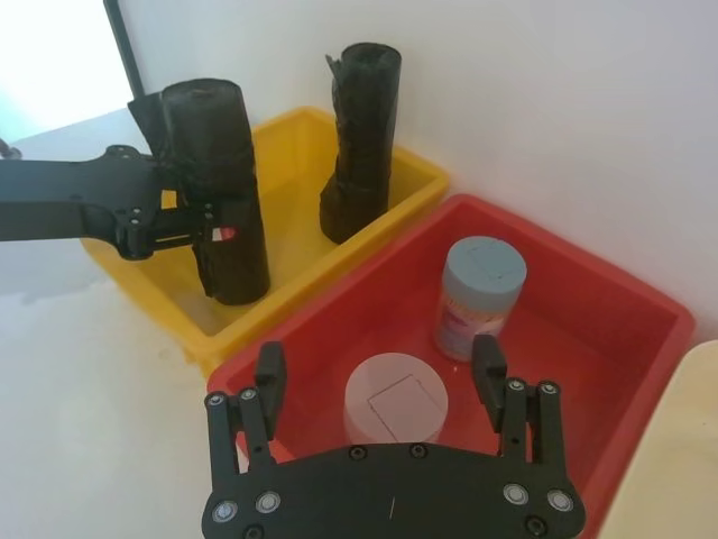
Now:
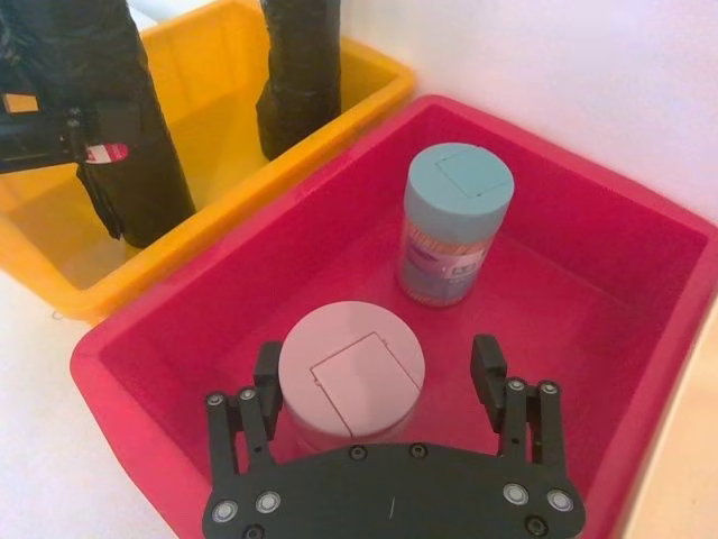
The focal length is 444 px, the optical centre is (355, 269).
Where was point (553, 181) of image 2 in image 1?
[558, 265]
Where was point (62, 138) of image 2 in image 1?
[201, 226]
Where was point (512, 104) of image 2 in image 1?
[525, 204]
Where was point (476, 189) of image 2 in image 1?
[497, 273]
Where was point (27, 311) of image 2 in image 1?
[139, 351]
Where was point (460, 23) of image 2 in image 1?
[485, 143]
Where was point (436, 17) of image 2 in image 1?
[467, 137]
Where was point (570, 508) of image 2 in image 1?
on the gripper
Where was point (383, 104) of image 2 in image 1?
[424, 201]
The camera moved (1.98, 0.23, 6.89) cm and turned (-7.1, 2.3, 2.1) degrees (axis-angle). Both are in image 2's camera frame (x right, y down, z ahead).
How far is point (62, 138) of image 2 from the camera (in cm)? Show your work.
In image 1: (201, 226)
Lens distortion: small
Without the rotation = (201, 226) rotated by (7.1, -2.3, -2.1) degrees = (175, 175)
Shift in x = 175 - 62 = 113 px
Pixels from centre = 175 - 355 = -180 px
Depth = (focal length · move right - pixels from centre · move ahead) / shift = (444 · 1.98 - (-180) · 6.89) / 113 = (879.12 - (-1240.2)) / 113 = 2119.32 / 113 = 18.8 cm
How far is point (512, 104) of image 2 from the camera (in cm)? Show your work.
In image 1: (525, 204)
Lens distortion: small
Without the rotation = (525, 204) rotated by (7.1, -2.3, -2.1) degrees = (506, 142)
Shift in y = 142 - 104 = 38 px
Pixels from centre = 142 - 269 = -127 px
Depth = (focal length · move down - pixels from centre · move ahead) / shift = (444 · 0.23 - (-127) · 6.89) / 38 = (102.12 - (-875.03)) / 38 = 977.15 / 38 = 25.7 cm
